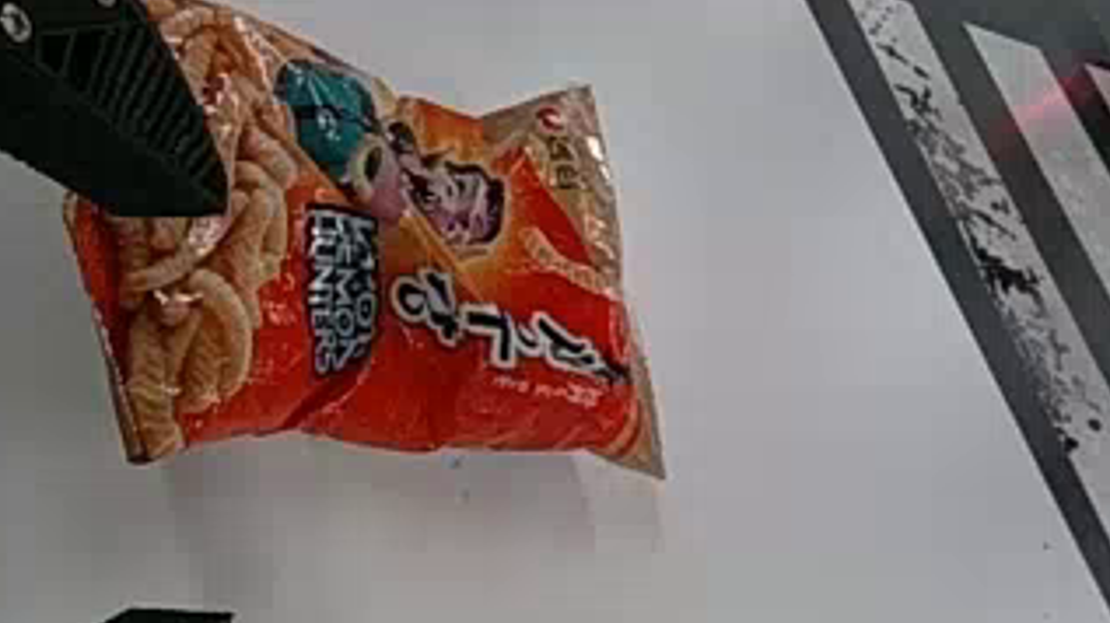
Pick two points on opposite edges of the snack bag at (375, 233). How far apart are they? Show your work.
Physical size ≈ 18.0 cm
Endpoints: (67, 225), (617, 240)
Size in pixels = √((617 - 67)² + (240 - 225)²) = 550 px
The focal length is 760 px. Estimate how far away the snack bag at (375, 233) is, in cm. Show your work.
Distance = focal length · physical size / size in pixels = 760 · 18.0 / 550 = 24.9 cm
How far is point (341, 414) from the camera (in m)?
0.228
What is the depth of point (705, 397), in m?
0.357
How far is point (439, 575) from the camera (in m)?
0.263
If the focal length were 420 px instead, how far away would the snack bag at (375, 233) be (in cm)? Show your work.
Distance = focal length · physical size / size in pixels = 420 · 18.0 / 550 = 13.7 cm
